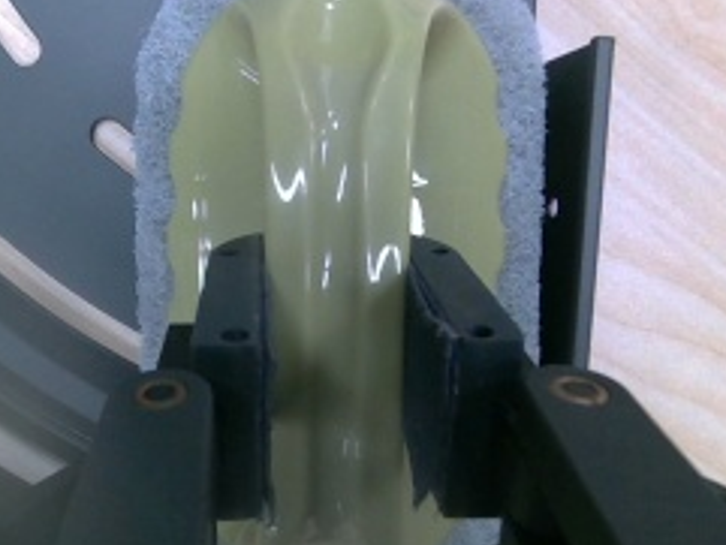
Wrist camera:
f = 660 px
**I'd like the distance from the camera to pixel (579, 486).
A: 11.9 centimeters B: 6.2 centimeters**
B

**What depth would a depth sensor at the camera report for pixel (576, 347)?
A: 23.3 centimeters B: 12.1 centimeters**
B

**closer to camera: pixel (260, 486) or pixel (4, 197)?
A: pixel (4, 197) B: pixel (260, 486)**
B

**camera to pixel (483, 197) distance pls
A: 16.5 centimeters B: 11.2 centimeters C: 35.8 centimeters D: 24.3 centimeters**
B

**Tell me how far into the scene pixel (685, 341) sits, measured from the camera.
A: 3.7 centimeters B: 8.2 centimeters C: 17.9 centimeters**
C

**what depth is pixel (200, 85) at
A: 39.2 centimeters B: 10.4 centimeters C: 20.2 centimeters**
B

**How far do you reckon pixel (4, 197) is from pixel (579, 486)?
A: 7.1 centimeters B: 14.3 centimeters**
B

